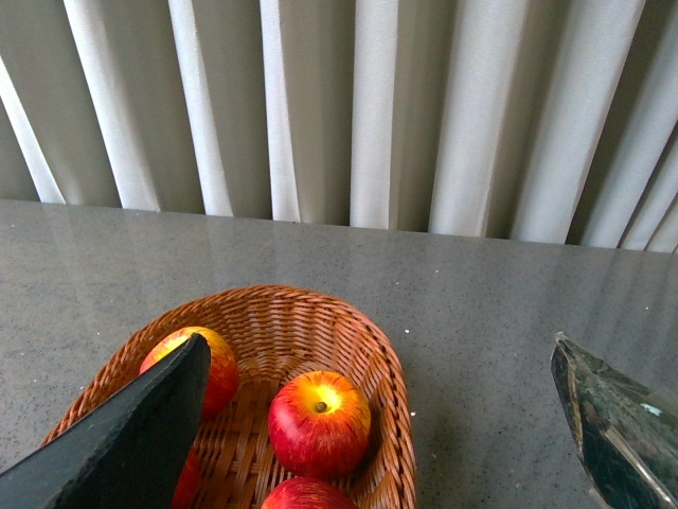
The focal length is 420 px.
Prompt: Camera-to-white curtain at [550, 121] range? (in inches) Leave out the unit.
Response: 23.1

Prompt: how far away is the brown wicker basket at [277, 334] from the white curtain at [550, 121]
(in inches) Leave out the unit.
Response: 18.8

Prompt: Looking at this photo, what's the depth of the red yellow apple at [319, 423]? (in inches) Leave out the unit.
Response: 10.8

